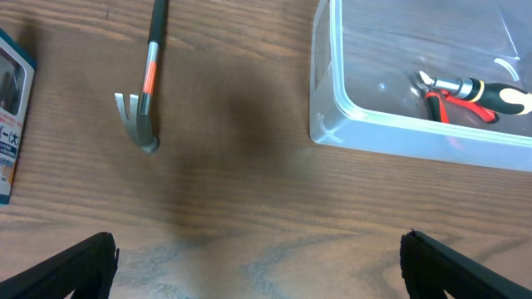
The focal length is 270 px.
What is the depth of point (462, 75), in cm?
33.9
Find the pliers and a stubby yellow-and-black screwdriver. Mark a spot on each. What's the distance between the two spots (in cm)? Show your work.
Pliers: at (435, 96), depth ≈ 29.4 cm
Stubby yellow-and-black screwdriver: at (504, 99), depth ≈ 28.7 cm
Gap across the image ≈ 7.2 cm
Depth gap = 29.4 − 28.7 = 0.7 cm
Straight-line distance = √(gap across the image² + depth gap²) = √(7.2² + 0.7²) = 7.2 cm
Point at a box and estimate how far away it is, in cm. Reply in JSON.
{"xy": [17, 65], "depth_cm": 22.9}
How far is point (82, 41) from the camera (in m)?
0.267
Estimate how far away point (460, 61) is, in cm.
34.5
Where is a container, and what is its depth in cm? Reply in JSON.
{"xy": [383, 40], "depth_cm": 33.3}
